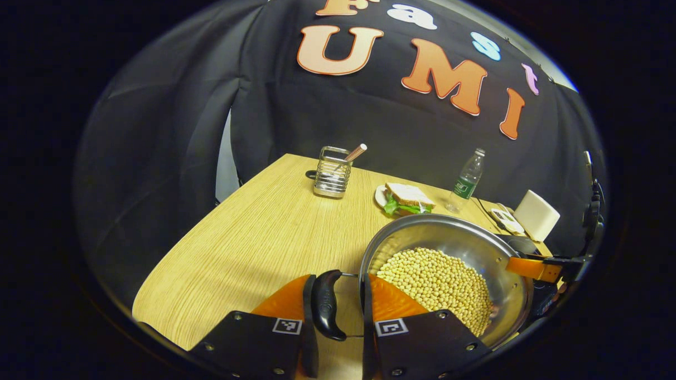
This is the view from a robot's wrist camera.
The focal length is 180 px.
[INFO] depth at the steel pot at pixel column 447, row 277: 17.3cm.
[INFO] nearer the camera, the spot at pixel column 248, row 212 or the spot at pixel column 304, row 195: The spot at pixel column 248, row 212.
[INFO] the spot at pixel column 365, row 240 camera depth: 29.1cm.
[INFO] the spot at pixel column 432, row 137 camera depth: 59.2cm.
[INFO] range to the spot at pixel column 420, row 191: 44.8cm.
